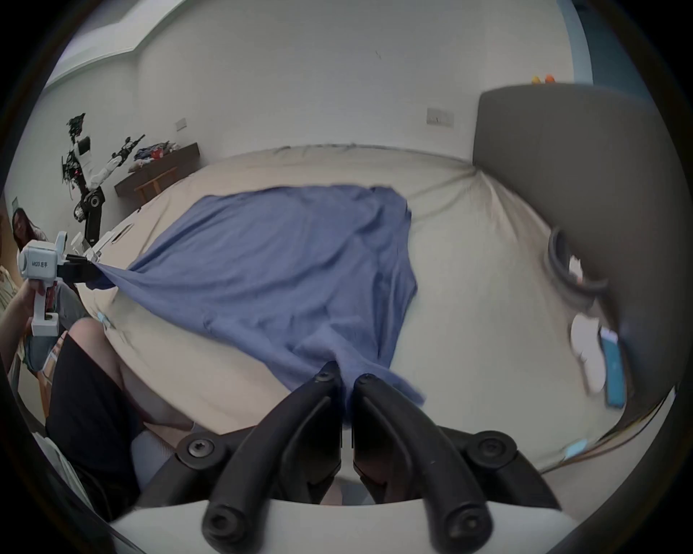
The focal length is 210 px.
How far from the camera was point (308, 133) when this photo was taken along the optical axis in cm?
118.5

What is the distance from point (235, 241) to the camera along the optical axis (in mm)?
379

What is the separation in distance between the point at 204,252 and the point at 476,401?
1.671ft

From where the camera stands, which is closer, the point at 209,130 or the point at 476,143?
the point at 476,143

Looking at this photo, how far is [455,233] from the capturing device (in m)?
0.378

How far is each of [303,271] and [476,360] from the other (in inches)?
10.47

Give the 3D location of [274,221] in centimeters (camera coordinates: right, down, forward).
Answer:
(-16.0, -12.4, 42.5)

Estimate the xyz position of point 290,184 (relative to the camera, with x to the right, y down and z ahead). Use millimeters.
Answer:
(-185, -308, 616)

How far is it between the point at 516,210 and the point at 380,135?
1004mm

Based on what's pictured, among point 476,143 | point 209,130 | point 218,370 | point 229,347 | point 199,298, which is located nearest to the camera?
point 218,370

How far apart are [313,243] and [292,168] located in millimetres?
603

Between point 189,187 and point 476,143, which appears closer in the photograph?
point 189,187

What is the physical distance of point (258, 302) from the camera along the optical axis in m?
0.266

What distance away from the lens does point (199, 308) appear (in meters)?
0.254

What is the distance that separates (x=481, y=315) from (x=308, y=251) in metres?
0.286

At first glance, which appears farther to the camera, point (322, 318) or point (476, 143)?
point (476, 143)

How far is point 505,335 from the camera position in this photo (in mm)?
212

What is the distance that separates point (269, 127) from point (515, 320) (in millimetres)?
1712

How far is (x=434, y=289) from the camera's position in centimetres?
27.4

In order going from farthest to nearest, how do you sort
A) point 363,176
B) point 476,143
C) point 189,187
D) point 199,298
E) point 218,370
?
point 476,143
point 189,187
point 363,176
point 199,298
point 218,370

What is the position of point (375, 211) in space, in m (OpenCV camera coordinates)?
(0.061, -0.139, 0.413)

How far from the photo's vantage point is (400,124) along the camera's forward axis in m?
1.040

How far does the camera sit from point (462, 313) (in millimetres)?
242
